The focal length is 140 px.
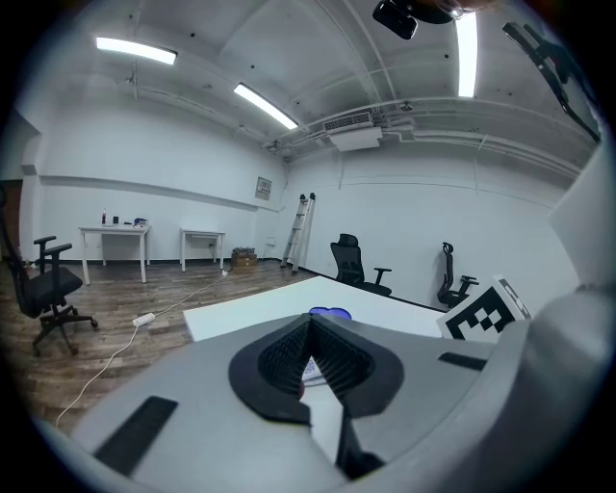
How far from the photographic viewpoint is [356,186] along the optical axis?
2701mm

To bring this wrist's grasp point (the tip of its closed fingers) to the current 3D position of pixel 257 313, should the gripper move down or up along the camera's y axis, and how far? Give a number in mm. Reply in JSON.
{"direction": "down", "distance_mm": 124}

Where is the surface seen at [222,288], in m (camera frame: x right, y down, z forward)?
(-1.206, 0.609, 1.856)

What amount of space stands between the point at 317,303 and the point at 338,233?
258.2cm

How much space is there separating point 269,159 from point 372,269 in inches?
139.90

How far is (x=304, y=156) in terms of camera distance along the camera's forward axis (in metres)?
3.499

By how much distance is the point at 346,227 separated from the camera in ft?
9.251

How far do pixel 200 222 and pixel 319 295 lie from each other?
3.091 meters

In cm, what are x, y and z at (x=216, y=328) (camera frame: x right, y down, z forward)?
(-19.2, 17.5, 25.1)

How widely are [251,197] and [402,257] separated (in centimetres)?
342.0

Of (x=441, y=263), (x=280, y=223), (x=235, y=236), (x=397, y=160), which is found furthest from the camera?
(x=280, y=223)

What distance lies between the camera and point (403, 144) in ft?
6.883

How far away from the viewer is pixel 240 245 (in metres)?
3.343

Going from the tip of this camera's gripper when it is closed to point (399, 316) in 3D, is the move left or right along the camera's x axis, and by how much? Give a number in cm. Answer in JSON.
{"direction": "right", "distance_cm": 29.5}

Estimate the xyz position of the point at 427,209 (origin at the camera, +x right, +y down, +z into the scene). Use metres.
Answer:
(1.949, -0.589, 1.934)

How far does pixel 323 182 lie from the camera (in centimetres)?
315.5

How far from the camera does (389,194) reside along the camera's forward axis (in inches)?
91.32

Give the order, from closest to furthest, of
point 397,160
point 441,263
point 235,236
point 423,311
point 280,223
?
point 423,311, point 441,263, point 397,160, point 235,236, point 280,223

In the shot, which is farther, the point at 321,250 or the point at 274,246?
the point at 274,246

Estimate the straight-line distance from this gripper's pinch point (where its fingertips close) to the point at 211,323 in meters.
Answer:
0.292

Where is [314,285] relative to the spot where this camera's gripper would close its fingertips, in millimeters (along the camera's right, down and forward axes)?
(21, 120, 509)

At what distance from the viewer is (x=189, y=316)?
259 millimetres

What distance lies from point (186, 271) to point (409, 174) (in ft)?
13.941

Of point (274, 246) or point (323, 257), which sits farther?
point (274, 246)

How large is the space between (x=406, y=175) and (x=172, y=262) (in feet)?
15.208

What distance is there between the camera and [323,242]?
3125mm

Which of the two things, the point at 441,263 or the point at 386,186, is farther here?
the point at 386,186
